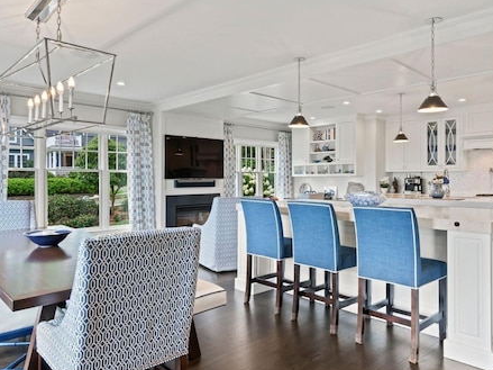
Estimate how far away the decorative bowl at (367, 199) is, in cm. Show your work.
Edge pixels: (345, 198), (385, 198)
Real size ≈ 35.1 cm
Apparent size = 385 - 345 = 40 px
Focal length ≈ 380 px
Depth = focal length * real size / apparent size = 380 * 35.1 / 40 = 333.4 cm
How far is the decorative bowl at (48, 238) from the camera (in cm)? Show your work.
Edge pixels: (25, 232), (71, 232)
Real size ≈ 32.6 cm
Apparent size = 71 - 25 = 46 px
Depth = focal length * real size / apparent size = 380 * 32.6 / 46 = 269.3 cm
